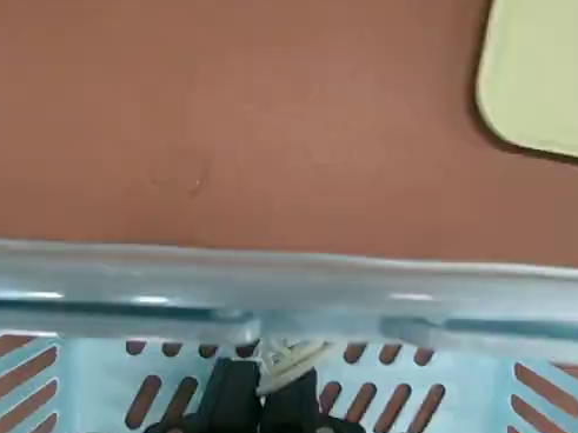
- pixel (371, 186) or pixel (280, 279) nearer to camera
= pixel (280, 279)
- What distance separates pixel (280, 82) from the camera, in mm? Just the number.
= 262
- Where along the depth axis is pixel (502, 304), counting from the camera, in mm? Just the number.
= 94
- What's the distance between pixel (280, 82) and pixel (492, 222), in mm? Just the number.
= 150
- How far away does pixel (492, 222) sit from the point where this was shot, in mm? Just the number.
= 272
- what is distance between pixel (505, 42) and pixel (502, 304)
(Unit: mm) Just the number.
= 221
- How far away does pixel (505, 42) sit from the point where this was shot, in mm? Just the number.
= 263
- Is distance camera to pixel (386, 17) smaller than 200 millimeters?
= No
